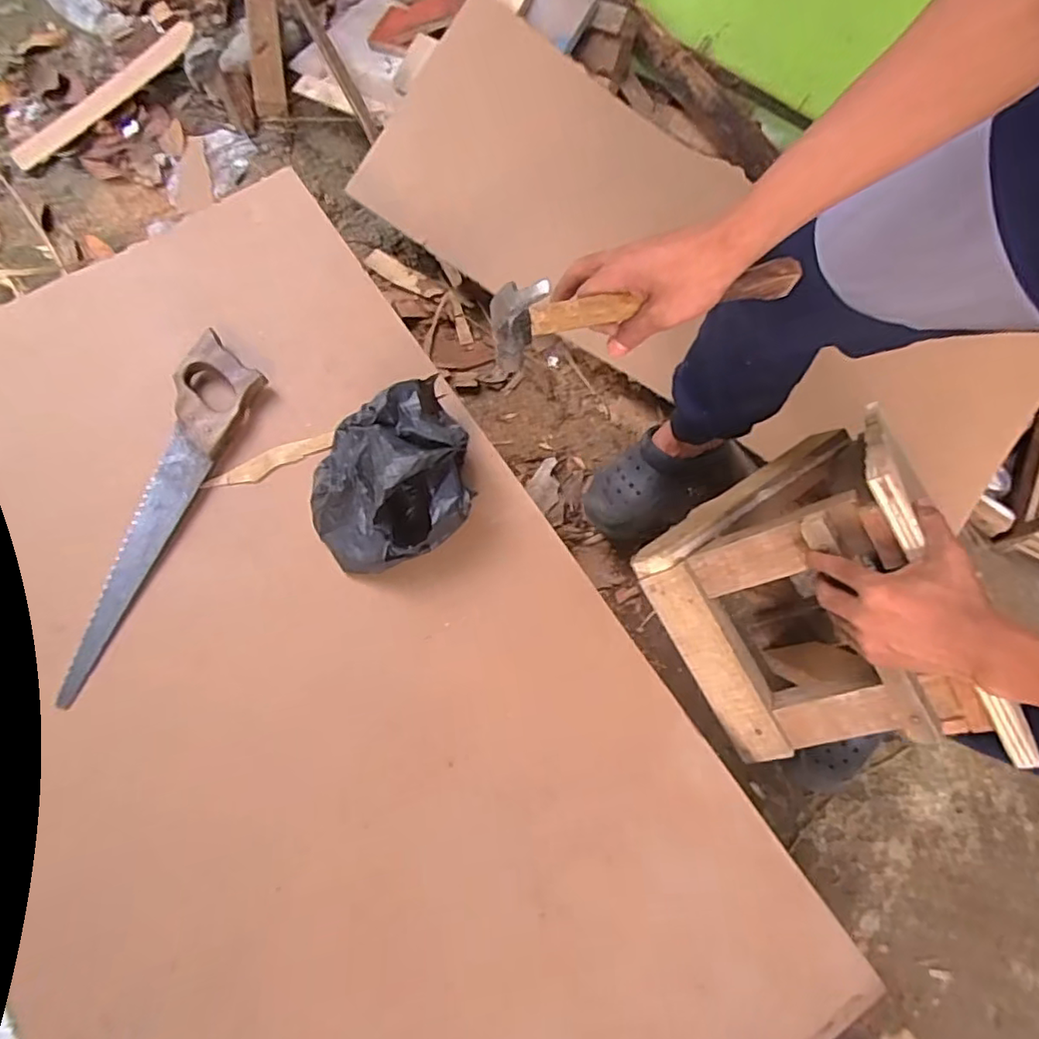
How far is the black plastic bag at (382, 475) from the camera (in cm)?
64.0
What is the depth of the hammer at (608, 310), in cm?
47.0
